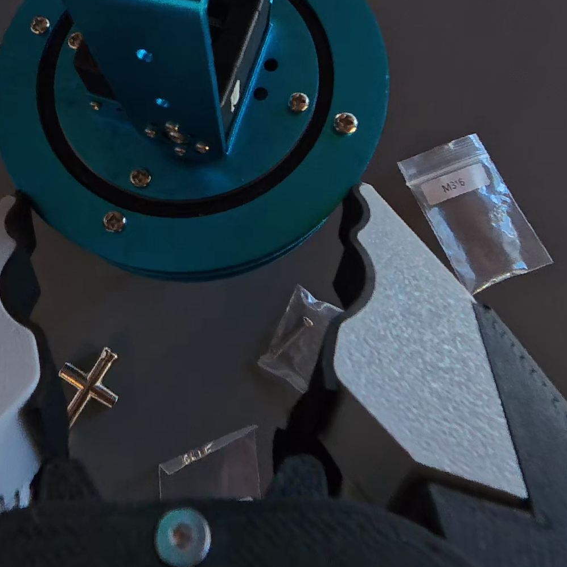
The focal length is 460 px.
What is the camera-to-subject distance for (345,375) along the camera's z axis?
0.079m

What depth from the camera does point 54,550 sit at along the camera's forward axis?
50 millimetres

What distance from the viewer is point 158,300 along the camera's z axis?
196 millimetres

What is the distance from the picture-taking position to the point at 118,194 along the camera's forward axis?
12.1cm

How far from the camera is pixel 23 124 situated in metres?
0.119

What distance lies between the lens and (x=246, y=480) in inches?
7.65

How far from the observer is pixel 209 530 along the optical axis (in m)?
0.055

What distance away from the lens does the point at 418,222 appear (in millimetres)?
215

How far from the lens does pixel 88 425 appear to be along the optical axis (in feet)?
0.613
